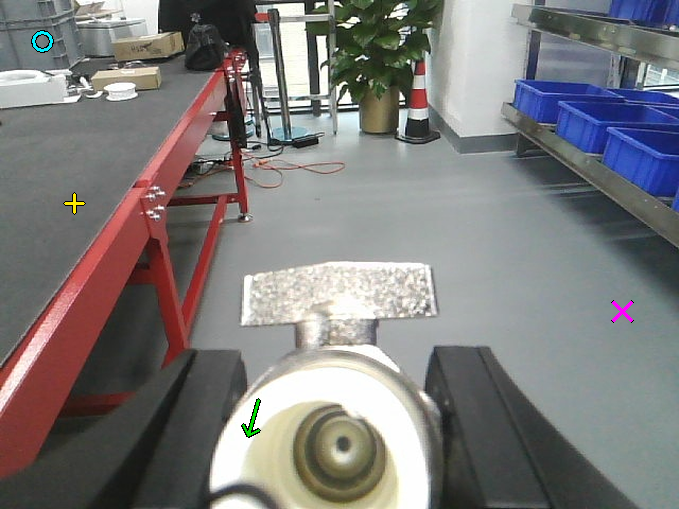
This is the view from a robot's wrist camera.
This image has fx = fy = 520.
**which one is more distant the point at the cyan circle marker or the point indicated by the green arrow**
The point at the cyan circle marker

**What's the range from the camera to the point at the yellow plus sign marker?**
1.05 metres

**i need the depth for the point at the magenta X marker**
1.87 metres

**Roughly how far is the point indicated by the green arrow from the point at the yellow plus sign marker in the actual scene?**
1.08 metres

